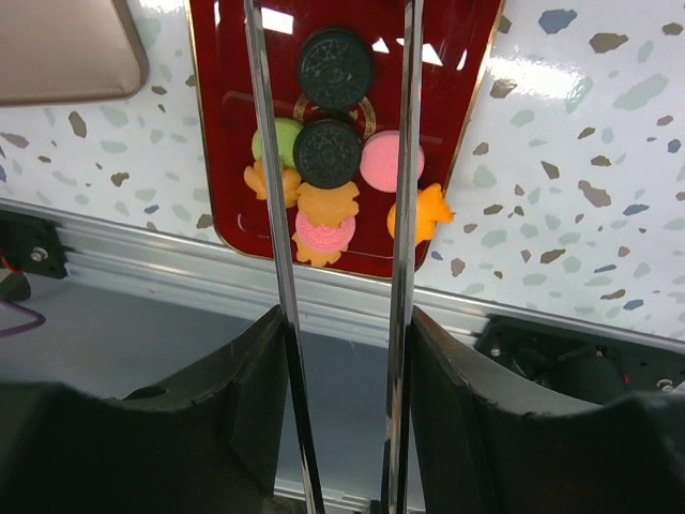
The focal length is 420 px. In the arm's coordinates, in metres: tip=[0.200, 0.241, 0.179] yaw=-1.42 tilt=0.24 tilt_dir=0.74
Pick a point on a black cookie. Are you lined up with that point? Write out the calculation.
Black cookie: pixel (326, 152)
Where the gripper would land: (382, 133)
Gap right in the picture ≈ -0.036 m
Gap up in the picture ≈ -0.009 m
Picture right, in the arm's axes = (cos(yaw), sin(yaw)) = (cos(-1.42), sin(-1.42)) = (0.150, -0.989)
Picture up, in the arm's axes = (-sin(yaw), cos(yaw)) = (0.989, 0.150)
Move = gap right × picture right + gap up × picture up = -0.036 × (0.150, -0.989) + (-0.009) × (0.989, 0.150) = (-0.014, 0.034) m
Target = tip + move = (0.200, 0.241) + (-0.014, 0.034) = (0.186, 0.275) m
Distance to move = √((-0.014)² + 0.034²) = 0.037 m
Lined up (within 0.02 m)? 0.037 ≥ 0.02, so no
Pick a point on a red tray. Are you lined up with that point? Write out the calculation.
Red tray: pixel (457, 26)
Where the gripper would land: (382, 133)
Gap right in the picture ≈ 0.038 m
Gap up in the picture ≈ 0.064 m
Picture right, in the arm's axes = (cos(yaw), sin(yaw)) = (cos(-1.42), sin(-1.42)) = (0.150, -0.989)
Picture up, in the arm's axes = (-sin(yaw), cos(yaw)) = (0.989, 0.150)
Move = gap right × picture right + gap up × picture up = 0.038 × (0.150, -0.989) + 0.064 × (0.989, 0.150) = (0.069, -0.028) m
Target = tip + move = (0.200, 0.241) + (0.069, -0.028) = (0.269, 0.213) m
Distance to move = √(0.069² + (-0.028)²) = 0.074 m
Lined up (within 0.02 m)? 0.074 ≥ 0.02, so no
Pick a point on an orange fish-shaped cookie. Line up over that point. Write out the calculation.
Orange fish-shaped cookie: pixel (324, 206)
Where the gripper would land: (382, 133)
Gap right in the picture ≈ -0.038 m
Gap up in the picture ≈ -0.048 m
Picture right, in the arm's axes = (cos(yaw), sin(yaw)) = (cos(-1.42), sin(-1.42)) = (0.150, -0.989)
Picture up, in the arm's axes = (-sin(yaw), cos(yaw)) = (0.989, 0.150)
Move = gap right × picture right + gap up × picture up = -0.038 × (0.150, -0.989) + (-0.048) × (0.989, 0.150) = (-0.053, 0.030) m
Target = tip + move = (0.200, 0.241) + (-0.053, 0.030) = (0.147, 0.271) m
Distance to move = √((-0.053)² + 0.030²) = 0.061 m
Already lined up (within 0.02 m)? 0.061 ≥ 0.02, so no
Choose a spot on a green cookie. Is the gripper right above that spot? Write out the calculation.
Green cookie: pixel (289, 127)
Where the gripper would land: (382, 133)
Gap right in the picture ≈ -0.062 m
Gap up in the picture ≈ 0.002 m
Picture right, in the arm's axes = (cos(yaw), sin(yaw)) = (cos(-1.42), sin(-1.42)) = (0.150, -0.989)
Picture up, in the arm's axes = (-sin(yaw), cos(yaw)) = (0.989, 0.150)
Move = gap right × picture right + gap up × picture up = -0.062 × (0.150, -0.989) + 0.002 × (0.989, 0.150) = (-0.007, 0.062) m
Target = tip + move = (0.200, 0.241) + (-0.007, 0.062) = (0.193, 0.303) m
Distance to move = √((-0.007)² + 0.062²) = 0.062 m
Lined up (within 0.02 m)? 0.062 ≥ 0.02, so no
